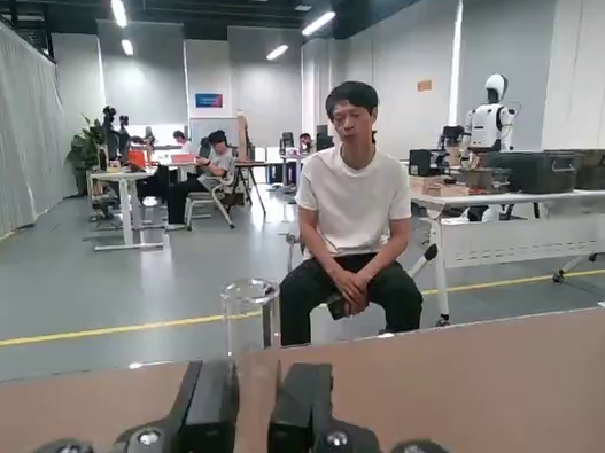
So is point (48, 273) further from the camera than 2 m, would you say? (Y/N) Y
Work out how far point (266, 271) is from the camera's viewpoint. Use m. 3.6 m
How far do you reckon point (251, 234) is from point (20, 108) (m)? 3.2 m
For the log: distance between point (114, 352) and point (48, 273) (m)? 1.7 m
